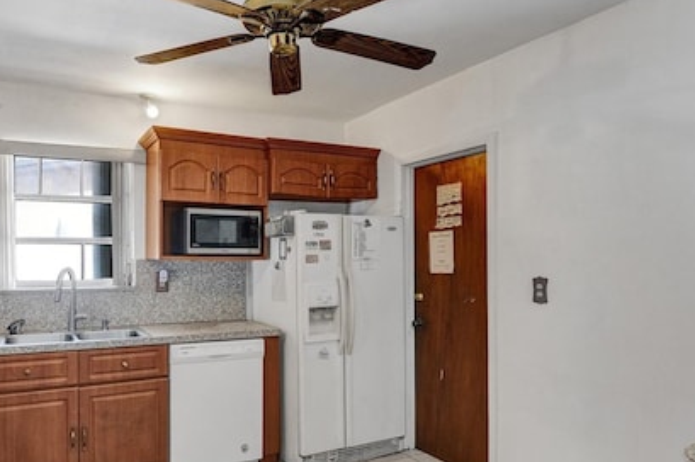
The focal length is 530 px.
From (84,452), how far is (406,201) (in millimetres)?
2599

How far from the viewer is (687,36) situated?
7.81 feet

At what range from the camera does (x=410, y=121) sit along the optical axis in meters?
3.78

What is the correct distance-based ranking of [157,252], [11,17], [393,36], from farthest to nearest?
1. [157,252]
2. [393,36]
3. [11,17]

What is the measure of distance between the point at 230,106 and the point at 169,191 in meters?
0.88

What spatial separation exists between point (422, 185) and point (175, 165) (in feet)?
5.51

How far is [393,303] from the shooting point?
3707 millimetres

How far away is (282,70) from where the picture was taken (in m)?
2.13

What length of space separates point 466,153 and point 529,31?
784mm

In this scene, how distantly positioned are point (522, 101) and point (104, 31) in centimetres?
216

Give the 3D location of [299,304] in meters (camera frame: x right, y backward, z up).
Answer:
(-0.31, -3.36, -0.48)

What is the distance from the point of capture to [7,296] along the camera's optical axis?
3026 mm

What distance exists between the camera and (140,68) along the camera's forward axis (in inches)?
118

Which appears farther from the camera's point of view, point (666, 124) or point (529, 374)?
point (529, 374)

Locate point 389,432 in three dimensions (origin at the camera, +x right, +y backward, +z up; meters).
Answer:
(0.28, -3.64, -1.38)

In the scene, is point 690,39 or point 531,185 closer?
point 690,39

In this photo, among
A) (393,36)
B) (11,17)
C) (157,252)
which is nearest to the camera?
(11,17)

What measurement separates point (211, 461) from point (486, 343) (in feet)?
5.91

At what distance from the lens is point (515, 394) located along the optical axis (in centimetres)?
298

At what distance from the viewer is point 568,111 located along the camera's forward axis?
2.80 metres

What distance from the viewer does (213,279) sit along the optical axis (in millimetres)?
3773

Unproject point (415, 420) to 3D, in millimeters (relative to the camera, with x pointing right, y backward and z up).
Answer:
(468, -3794, -1348)
